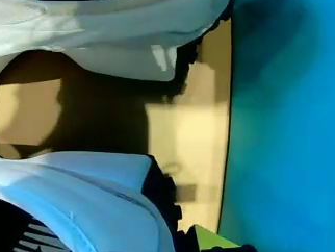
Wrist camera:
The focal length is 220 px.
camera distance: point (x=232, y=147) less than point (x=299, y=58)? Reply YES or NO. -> NO.
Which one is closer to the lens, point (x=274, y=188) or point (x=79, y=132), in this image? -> Point (x=274, y=188).
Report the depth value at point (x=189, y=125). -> 7.2 inches.
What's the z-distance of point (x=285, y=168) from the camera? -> 4.5 inches.
